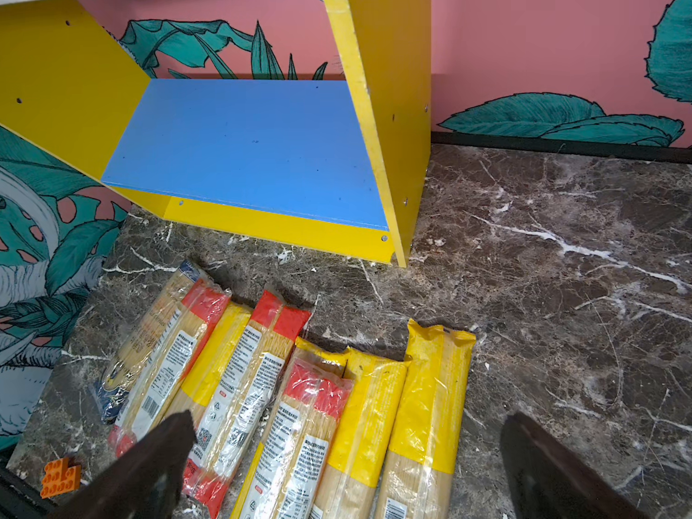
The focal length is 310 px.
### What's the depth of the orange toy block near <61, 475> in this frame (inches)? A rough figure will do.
The camera is 20 in from the orange toy block near <61, 475>.

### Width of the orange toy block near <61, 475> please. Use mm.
57 mm

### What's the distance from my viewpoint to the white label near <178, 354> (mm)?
It's 482 mm away.

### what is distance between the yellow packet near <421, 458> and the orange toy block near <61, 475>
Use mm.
They're about 576 mm apart.

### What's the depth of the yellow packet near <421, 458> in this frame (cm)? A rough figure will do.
It's about 38 cm away.

